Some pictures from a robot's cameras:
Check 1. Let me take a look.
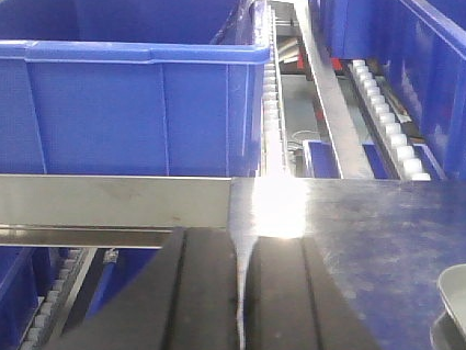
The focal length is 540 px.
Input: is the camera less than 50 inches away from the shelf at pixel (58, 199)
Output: yes
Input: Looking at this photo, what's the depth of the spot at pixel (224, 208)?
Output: The camera is 23.7 inches from the spot at pixel (224, 208).
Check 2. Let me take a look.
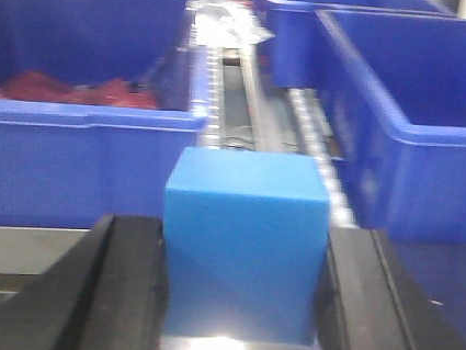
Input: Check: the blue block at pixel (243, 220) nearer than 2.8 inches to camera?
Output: no
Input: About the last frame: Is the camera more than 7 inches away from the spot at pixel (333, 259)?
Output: no
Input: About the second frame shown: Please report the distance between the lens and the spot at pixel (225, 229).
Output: Somewhere near 4.5 inches.
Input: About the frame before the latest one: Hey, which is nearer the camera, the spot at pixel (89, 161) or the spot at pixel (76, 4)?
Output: The spot at pixel (89, 161) is closer to the camera.
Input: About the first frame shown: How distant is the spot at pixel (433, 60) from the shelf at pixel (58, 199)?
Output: It comes to 18.5 inches.
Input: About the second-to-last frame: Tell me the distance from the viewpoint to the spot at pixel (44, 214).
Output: 24.5 inches, roughly.
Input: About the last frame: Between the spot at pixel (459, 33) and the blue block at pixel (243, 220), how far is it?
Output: Estimated: 39.4 inches.
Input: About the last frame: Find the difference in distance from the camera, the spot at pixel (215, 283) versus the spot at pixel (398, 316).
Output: Depth difference is 1.1 inches.
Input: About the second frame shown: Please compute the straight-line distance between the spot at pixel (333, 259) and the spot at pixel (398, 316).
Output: About 0.8 inches, straight-line.
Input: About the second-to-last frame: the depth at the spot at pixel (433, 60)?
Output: Estimated at 25.8 inches.
